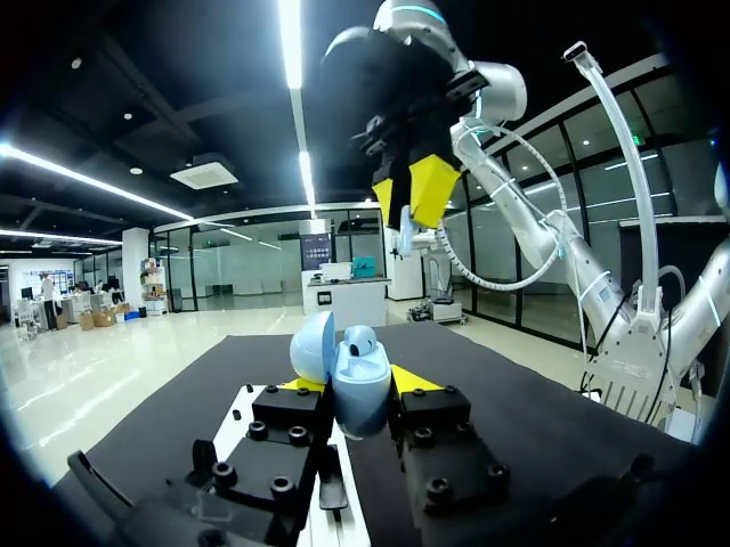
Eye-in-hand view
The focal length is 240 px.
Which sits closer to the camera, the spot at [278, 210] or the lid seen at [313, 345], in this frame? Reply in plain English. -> The lid seen at [313, 345].
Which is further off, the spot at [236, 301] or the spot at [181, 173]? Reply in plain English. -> Probably the spot at [236, 301].
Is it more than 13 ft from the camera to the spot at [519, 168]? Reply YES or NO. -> NO
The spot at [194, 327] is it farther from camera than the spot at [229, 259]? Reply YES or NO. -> NO
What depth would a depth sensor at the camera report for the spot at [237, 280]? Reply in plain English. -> Its depth is about 15.5 ft.
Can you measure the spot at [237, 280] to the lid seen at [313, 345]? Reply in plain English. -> Around 17.8 ft, point to point.
